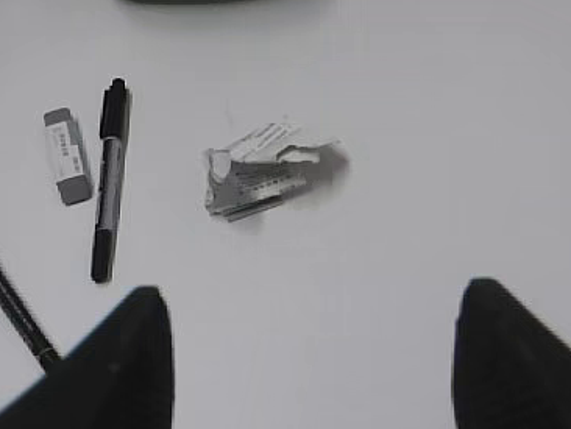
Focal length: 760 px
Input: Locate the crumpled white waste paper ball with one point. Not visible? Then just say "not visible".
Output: (262, 167)
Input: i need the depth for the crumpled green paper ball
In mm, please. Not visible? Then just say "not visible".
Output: not visible
